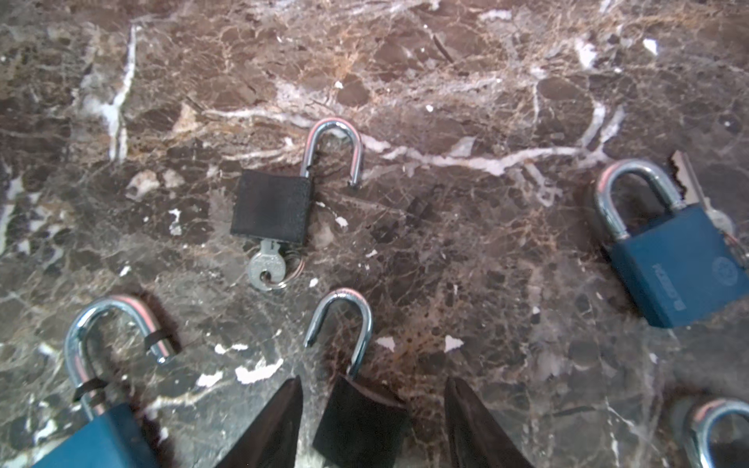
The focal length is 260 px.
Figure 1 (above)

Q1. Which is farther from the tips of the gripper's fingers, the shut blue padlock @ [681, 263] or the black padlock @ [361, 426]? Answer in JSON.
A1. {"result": "shut blue padlock"}

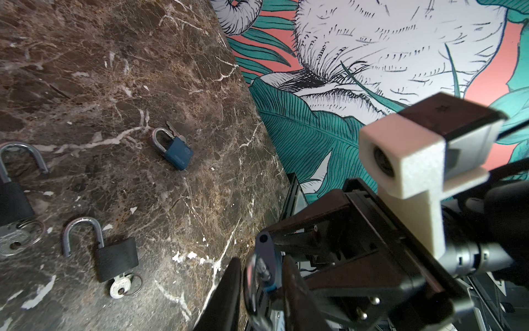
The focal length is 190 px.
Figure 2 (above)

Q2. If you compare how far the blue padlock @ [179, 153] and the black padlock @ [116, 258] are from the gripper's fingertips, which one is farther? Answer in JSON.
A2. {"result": "blue padlock"}

